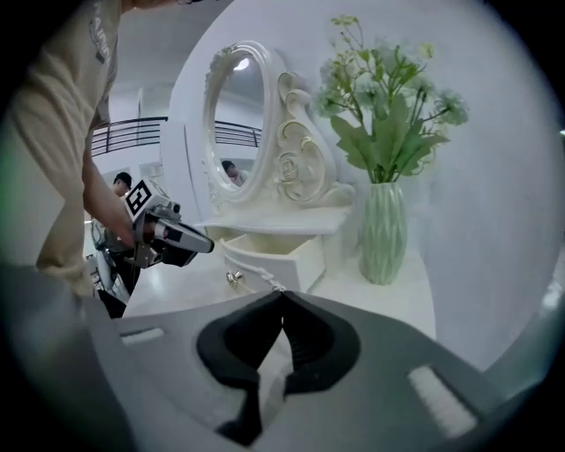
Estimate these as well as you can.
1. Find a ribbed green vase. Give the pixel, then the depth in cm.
(381, 234), 12.5 centimetres
